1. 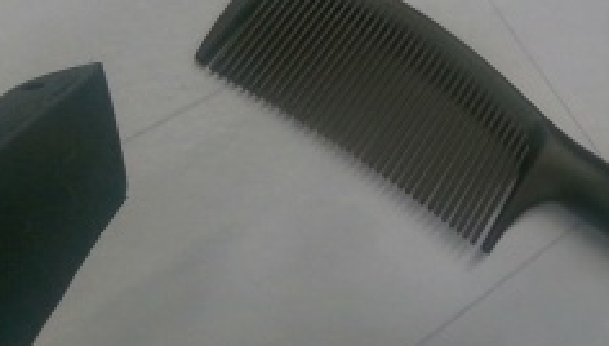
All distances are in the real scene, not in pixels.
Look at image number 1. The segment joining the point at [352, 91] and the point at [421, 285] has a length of six centimetres.
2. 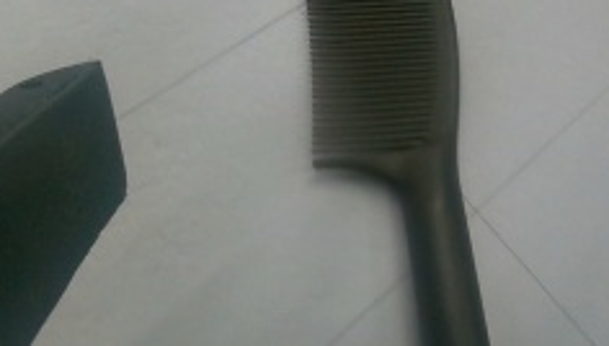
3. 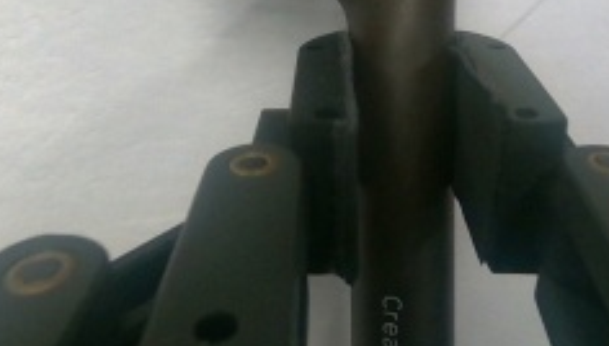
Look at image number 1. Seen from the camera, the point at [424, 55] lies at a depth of seventeen centimetres.
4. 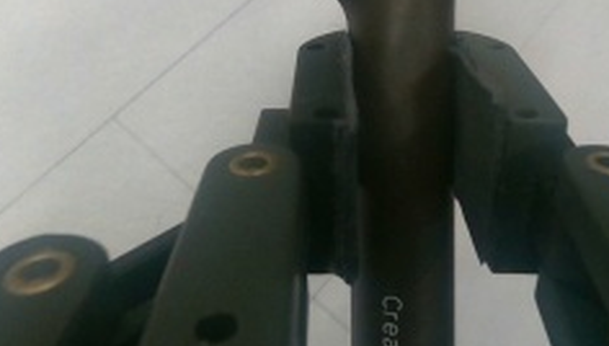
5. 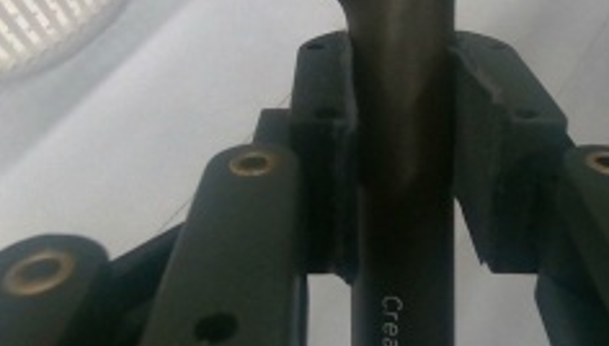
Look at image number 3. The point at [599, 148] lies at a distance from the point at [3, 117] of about twelve centimetres.
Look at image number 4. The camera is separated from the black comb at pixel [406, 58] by nine centimetres.
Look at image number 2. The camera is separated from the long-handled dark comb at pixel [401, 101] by eighteen centimetres.
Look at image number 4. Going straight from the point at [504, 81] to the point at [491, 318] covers eleven centimetres.
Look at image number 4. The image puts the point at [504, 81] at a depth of nine centimetres.
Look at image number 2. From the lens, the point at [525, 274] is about seventeen centimetres away.
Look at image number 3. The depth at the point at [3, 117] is thirteen centimetres.
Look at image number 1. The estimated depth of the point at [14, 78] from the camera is seventeen centimetres.
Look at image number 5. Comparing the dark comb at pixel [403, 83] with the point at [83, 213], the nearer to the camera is the dark comb at pixel [403, 83].
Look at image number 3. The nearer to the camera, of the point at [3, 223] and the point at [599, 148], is the point at [599, 148].
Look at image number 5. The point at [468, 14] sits twenty-five centimetres from the camera.
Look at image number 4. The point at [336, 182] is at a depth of eight centimetres.
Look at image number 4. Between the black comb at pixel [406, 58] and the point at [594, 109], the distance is fourteen centimetres.
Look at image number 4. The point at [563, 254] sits seven centimetres from the camera.
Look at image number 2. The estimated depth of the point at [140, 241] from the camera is seventeen centimetres.
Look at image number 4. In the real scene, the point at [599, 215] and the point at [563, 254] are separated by one centimetre, point to point.
